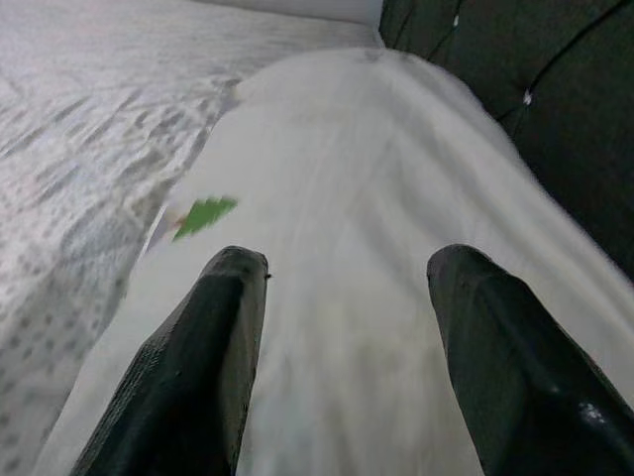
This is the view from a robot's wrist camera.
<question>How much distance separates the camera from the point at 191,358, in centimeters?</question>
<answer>6.1 centimeters.</answer>
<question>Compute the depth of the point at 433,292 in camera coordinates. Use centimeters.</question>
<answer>10.6 centimeters.</answer>
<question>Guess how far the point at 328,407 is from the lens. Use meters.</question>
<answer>0.186 meters.</answer>
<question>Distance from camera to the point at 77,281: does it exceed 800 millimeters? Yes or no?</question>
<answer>No.</answer>
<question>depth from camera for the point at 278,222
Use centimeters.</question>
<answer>24.1 centimeters.</answer>
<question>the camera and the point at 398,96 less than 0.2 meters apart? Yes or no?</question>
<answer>No.</answer>
